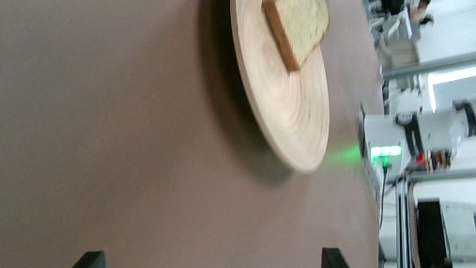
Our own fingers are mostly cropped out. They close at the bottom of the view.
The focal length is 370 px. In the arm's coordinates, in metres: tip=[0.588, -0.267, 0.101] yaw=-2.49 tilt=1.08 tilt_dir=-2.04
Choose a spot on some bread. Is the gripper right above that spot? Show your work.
Bread: pixel (297, 13)
Going straight down, the gripper lands at: (77, 252)
Gap right in the picture: about 0.283 m
Gap up in the picture: about 0.304 m
Picture right, in the arm's axes = (cos(yaw), sin(yaw)) = (cos(-2.49), sin(-2.49)) = (-0.795, -0.606)
Picture up, in the arm's axes = (-sin(yaw), cos(yaw)) = (0.606, -0.795)
Move = gap right * picture right + gap up * picture up = 0.283 * (-0.795, -0.606) + 0.304 * (0.606, -0.795) = (-0.041, -0.413) m
Goal = tip + move = (0.588, -0.267) + (-0.041, -0.413) = (0.547, -0.680) m
Length of the move = sqrt((-0.041)^2 + (-0.413)^2) = 0.415 m
Lined up (within 0.02 m)? 0.415 >= 0.02, so no
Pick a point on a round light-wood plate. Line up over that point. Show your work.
Round light-wood plate: pixel (288, 101)
Going straight down, the gripper lands at: (77, 252)
Gap right in the picture: about 0.306 m
Gap up in the picture: about 0.185 m
Picture right, in the arm's axes = (cos(yaw), sin(yaw)) = (cos(-2.49), sin(-2.49)) = (-0.795, -0.606)
Picture up, in the arm's axes = (-sin(yaw), cos(yaw)) = (0.606, -0.795)
Move = gap right * picture right + gap up * picture up = 0.306 * (-0.795, -0.606) + 0.185 * (0.606, -0.795) = (-0.131, -0.333) m
Goal = tip + move = (0.588, -0.267) + (-0.131, -0.333) = (0.457, -0.600) m
Length of the move = sqrt((-0.131)^2 + (-0.333)^2) = 0.358 m
Lined up before the move (within 0.02 m)? 0.358 >= 0.02, so no
